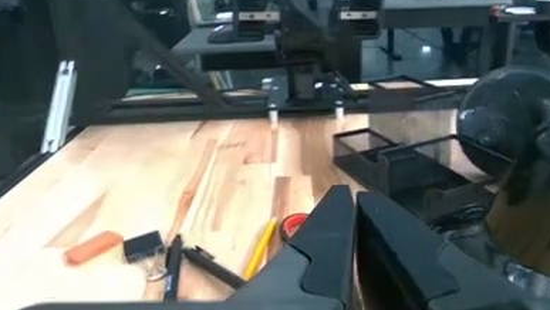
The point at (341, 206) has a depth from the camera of 0.092 meters.
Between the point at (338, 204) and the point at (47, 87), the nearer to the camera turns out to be the point at (338, 204).
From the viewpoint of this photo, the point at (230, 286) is 0.367 meters away.
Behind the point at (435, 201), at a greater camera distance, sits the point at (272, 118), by 0.341 meters.
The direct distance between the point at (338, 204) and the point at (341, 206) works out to 0.002 meters.
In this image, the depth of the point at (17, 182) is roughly 0.588 meters.
